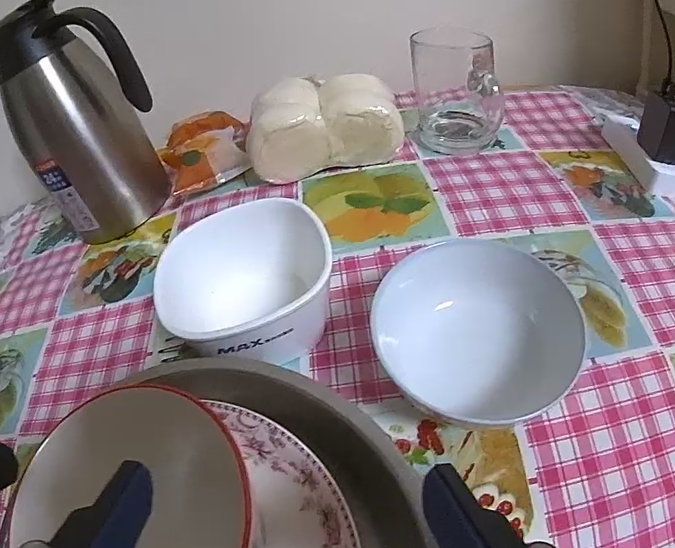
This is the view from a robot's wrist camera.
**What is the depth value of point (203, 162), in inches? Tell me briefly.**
16.2 inches.

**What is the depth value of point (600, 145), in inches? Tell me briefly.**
16.1 inches.

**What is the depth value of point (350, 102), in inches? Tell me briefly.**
14.6 inches.

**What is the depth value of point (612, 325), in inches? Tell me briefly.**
9.9 inches.

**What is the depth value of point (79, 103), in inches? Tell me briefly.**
12.9 inches.

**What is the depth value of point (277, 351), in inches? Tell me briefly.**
9.7 inches.

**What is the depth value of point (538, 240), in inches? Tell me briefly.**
Close to 12.3 inches.

